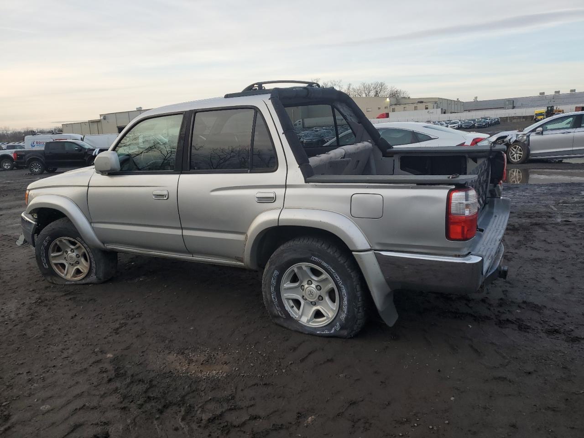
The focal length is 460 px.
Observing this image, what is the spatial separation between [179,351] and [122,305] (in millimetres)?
1266

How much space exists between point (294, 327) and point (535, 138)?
13065mm

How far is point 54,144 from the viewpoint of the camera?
22.5 meters

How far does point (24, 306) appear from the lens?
4.64 metres

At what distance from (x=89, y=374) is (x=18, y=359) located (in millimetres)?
735

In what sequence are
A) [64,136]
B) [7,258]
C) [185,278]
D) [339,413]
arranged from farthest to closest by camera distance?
[64,136]
[7,258]
[185,278]
[339,413]

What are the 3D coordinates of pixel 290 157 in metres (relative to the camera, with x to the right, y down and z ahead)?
(-0.01, -0.48, 3.59)

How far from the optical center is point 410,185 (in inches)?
120

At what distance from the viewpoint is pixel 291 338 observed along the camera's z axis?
3.68 m

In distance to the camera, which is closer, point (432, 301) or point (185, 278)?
point (432, 301)

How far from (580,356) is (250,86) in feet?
10.9

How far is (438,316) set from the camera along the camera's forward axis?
394cm

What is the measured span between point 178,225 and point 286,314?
1.29 m

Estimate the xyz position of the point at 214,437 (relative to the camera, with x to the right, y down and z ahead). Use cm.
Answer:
(-43, 123, 259)

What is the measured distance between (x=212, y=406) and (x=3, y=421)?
1265 millimetres

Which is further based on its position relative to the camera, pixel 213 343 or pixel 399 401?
pixel 213 343

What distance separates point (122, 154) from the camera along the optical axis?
4.59 m

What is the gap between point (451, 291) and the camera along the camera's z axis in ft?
10.1

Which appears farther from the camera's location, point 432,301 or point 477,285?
point 432,301

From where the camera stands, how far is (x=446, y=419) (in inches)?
103

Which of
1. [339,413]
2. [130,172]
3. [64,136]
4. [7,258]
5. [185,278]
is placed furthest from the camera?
[64,136]

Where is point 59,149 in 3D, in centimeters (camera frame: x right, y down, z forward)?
(-1128, -338, 2242)

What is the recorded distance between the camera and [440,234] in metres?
2.99
